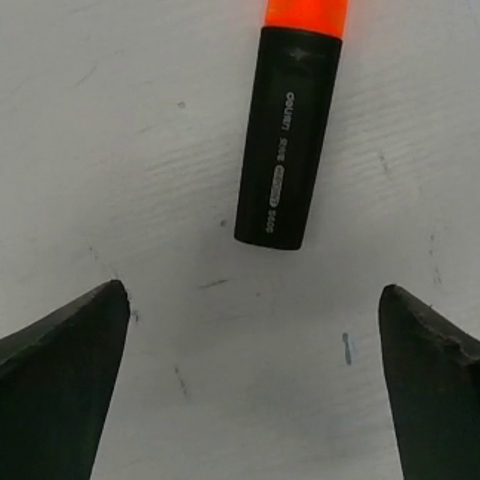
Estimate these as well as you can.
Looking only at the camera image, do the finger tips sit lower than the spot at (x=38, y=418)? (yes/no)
No.
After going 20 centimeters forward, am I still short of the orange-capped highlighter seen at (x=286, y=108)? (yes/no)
No
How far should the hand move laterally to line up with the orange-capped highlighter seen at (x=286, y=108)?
Measured left/right from the fingertips, the orange-capped highlighter seen at (x=286, y=108) sits 0.9 centimeters to the right.
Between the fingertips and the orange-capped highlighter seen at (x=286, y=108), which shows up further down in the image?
The fingertips are further down in the image.
